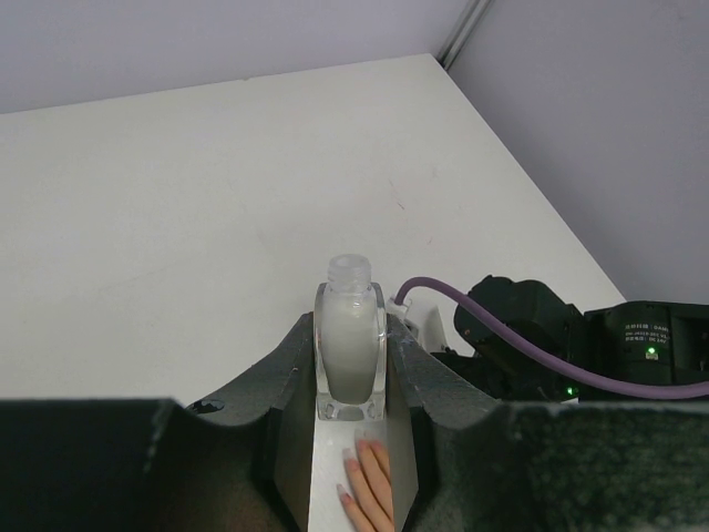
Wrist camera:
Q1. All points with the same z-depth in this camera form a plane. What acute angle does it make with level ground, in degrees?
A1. 34

